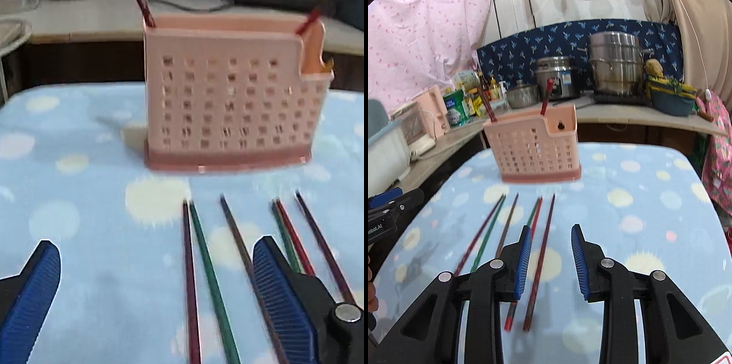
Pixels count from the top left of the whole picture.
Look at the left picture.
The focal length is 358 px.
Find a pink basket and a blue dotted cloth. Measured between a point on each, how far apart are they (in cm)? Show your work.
Pink basket: at (235, 108), depth ≈ 32.2 cm
Blue dotted cloth: at (60, 190), depth ≈ 33.6 cm
Difference across the image ≈ 18.3 cm
Depth difference = 33.6 − 32.2 = 1.4 cm
Straight-line distance = √(difference across the image² + depth difference²) = √(18.3² + 1.4²) = 18.4 cm
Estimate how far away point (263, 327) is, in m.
0.223
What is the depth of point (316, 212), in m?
0.313
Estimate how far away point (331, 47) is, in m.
0.637
